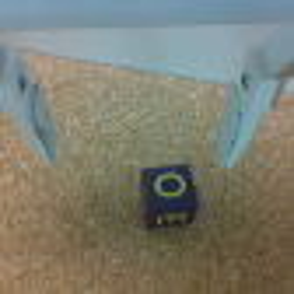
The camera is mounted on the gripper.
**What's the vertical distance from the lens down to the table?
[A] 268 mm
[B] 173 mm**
A

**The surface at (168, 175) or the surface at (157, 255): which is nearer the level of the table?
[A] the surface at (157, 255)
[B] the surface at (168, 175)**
A

